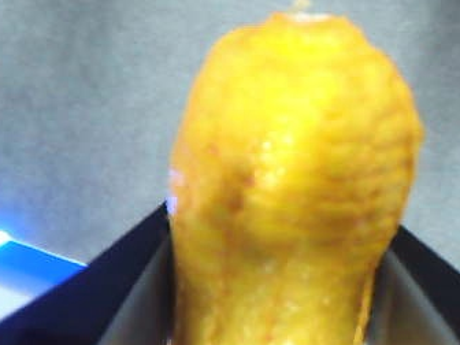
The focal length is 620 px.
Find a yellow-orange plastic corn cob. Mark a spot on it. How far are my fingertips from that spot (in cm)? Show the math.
Where the fingertips would meet: at (281, 244), depth ~ 12.3 cm
Yellow-orange plastic corn cob: at (300, 136), depth ~ 8.8 cm
Forward = object depth - fingertip depth = 8.8 - 12.3 = -3.5 cm
Right of the fingertips ~ 0.2 cm
Down from the fingertips ~ -2.4 cm
Straight-line distance = sqrt(forward**2 + right**2 + down**2) = sqrt((-3.5)**2 + 0.2**2 + (-2.4)**2) = 4.2 cm
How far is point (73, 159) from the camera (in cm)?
32.9
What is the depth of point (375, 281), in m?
0.108
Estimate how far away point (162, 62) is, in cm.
32.0
